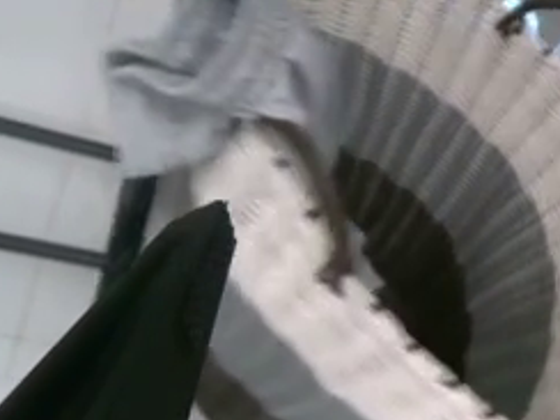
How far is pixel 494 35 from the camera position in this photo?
0.67 m

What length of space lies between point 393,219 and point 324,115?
1.412 ft

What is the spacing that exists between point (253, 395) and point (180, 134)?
0.971 feet

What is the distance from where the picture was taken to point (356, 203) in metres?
0.91

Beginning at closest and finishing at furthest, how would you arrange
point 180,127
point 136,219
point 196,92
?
point 196,92, point 180,127, point 136,219

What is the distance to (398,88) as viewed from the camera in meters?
0.79

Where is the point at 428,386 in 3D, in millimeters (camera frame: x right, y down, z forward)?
(99, 118, 488)

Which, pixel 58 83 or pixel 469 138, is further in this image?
pixel 58 83

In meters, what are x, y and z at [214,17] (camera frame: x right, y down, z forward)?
(-0.034, -0.110, 0.449)

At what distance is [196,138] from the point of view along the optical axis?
539 millimetres

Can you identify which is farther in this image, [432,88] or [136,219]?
[136,219]

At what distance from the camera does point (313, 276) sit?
518 millimetres

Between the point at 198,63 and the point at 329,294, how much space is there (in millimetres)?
172

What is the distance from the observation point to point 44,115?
989 millimetres

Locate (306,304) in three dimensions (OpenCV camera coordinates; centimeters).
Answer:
(2.1, 6.7, 54.3)

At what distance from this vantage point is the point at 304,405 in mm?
658

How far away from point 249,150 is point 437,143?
1.130 feet

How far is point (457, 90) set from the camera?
0.74 metres

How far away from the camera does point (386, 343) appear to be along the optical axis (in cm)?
49.0

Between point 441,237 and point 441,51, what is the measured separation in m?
0.23

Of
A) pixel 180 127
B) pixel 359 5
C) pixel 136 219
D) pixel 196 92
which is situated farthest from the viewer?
pixel 136 219

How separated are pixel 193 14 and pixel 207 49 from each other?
2.2 centimetres

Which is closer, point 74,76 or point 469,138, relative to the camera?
point 469,138
